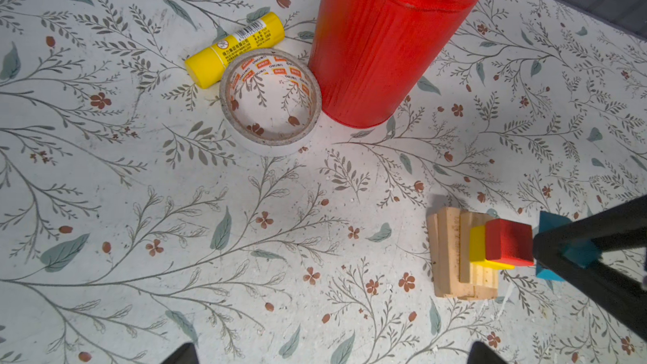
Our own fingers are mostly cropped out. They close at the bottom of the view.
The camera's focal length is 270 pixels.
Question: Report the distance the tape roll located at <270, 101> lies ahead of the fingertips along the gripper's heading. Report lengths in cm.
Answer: I'd say 22.4 centimeters.

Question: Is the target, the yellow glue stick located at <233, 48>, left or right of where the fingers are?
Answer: I'm going with left.

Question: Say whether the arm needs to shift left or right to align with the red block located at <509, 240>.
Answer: right

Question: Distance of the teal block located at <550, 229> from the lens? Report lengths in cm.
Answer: Approximately 17.0 centimeters.

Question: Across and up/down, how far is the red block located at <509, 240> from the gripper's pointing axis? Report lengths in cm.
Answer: Shift 13.6 centimeters right and 2.9 centimeters down.

